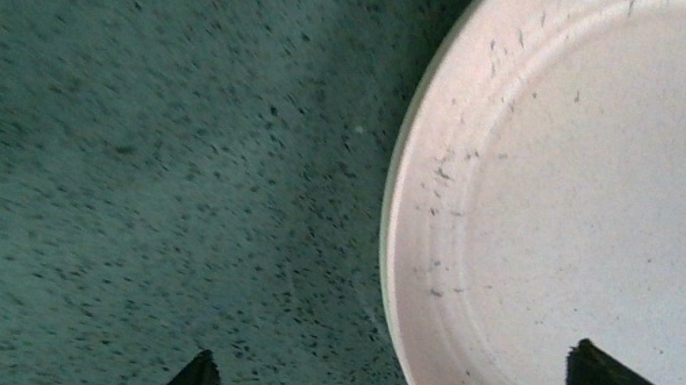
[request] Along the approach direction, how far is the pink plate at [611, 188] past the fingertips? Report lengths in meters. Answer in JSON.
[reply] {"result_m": 0.110}
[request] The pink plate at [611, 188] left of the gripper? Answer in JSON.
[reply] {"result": false}
